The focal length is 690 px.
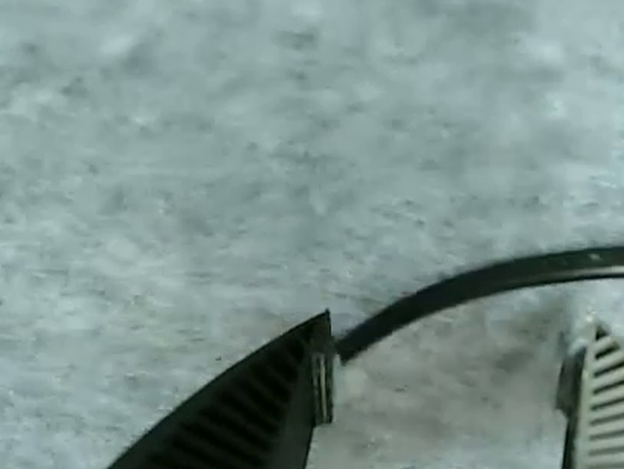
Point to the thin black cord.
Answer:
(566, 266)

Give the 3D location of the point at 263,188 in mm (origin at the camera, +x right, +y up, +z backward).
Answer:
(-8, 7, -111)

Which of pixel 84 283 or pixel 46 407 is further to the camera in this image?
pixel 46 407

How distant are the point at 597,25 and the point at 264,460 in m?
0.073

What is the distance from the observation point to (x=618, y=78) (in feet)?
0.298

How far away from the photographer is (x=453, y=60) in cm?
9.2

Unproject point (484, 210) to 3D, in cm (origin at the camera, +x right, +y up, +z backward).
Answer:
(2.8, 0.4, -11.0)

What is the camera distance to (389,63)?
9.3cm

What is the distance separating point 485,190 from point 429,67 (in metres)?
0.024

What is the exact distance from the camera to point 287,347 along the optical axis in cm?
11.9

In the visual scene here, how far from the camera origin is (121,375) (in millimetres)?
152

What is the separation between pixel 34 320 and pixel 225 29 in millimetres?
78

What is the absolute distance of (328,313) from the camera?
0.130m

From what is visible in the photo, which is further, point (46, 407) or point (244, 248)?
point (46, 407)

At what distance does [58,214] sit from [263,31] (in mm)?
51

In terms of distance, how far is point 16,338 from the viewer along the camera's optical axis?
0.146m

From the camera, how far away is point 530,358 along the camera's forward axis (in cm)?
13.6
